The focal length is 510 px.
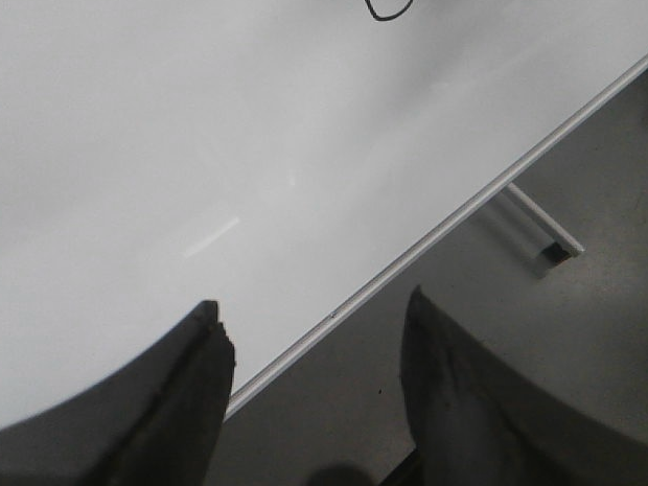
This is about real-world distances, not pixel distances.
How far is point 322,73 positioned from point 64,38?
6.31 inches

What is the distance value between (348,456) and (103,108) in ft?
3.165

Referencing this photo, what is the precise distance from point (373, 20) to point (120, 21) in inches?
6.75

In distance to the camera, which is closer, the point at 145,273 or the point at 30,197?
the point at 30,197

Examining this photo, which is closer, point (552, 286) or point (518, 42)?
point (518, 42)

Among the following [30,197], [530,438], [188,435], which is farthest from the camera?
[30,197]

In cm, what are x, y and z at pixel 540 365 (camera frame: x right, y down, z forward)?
(48.5, 27.3, 117.3)

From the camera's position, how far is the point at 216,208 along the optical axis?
344 mm

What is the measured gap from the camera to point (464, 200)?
50.5cm

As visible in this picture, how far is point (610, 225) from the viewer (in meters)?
1.313

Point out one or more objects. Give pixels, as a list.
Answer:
- metal stand leg [545,228]

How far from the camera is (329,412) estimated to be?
3.626 ft

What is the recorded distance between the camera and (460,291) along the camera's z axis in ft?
4.013

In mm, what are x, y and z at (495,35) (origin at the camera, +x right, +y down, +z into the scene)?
(143, -174, 424)

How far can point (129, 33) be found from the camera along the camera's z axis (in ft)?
0.876

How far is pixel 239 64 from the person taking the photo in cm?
31.0

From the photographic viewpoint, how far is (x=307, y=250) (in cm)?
41.0

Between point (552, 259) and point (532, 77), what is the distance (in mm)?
890
